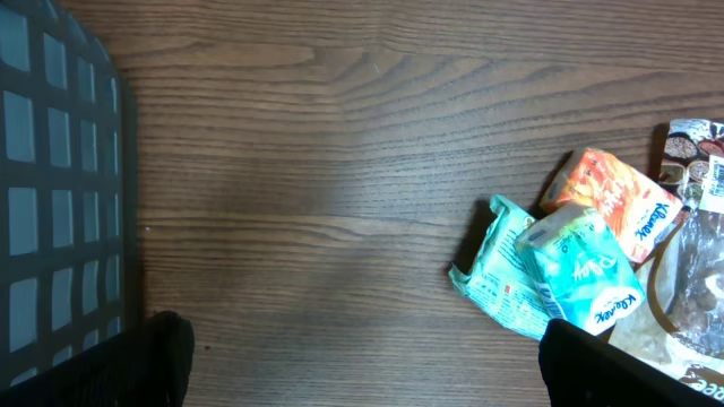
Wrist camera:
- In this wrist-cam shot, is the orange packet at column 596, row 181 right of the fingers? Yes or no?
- yes
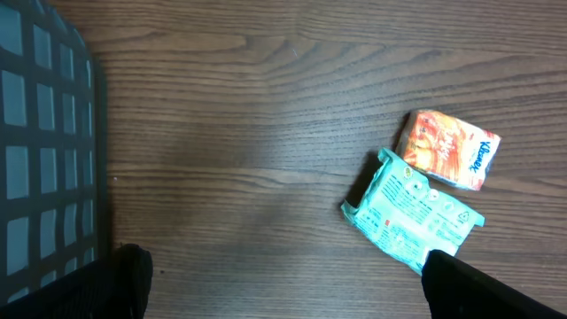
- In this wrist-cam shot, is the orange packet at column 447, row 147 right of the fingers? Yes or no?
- yes
